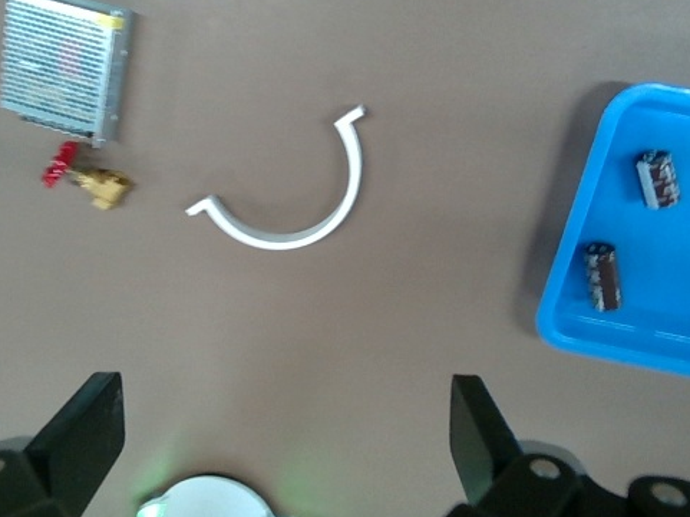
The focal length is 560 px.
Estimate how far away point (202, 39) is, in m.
0.523
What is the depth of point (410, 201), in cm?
54.9
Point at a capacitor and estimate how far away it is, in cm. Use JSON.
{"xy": [598, 253], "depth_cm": 51.6}
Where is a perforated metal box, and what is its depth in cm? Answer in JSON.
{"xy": [66, 43], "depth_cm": 50.1}
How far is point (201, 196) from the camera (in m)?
0.570
